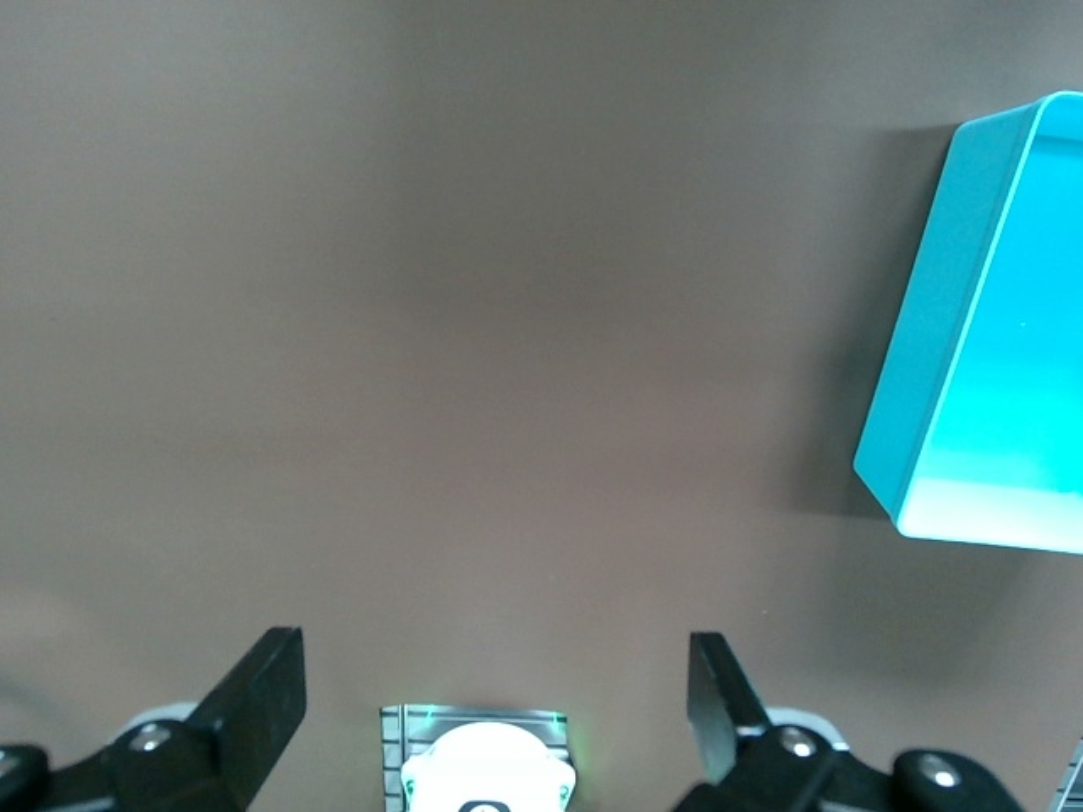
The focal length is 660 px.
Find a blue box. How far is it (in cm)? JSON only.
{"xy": [972, 440], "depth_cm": 59.4}
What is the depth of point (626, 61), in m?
0.487
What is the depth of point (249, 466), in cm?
59.3
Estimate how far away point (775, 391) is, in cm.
57.7
